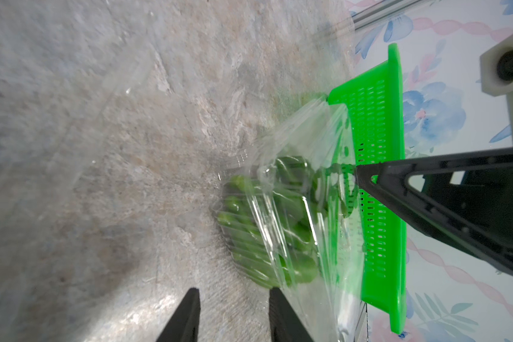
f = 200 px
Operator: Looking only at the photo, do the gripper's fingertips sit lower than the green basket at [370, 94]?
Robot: yes
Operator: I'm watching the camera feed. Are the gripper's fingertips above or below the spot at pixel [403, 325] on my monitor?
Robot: above
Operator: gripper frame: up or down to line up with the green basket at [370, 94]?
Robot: up
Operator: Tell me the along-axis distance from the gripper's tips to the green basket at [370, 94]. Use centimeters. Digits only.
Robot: 23.9
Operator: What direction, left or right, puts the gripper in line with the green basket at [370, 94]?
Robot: right
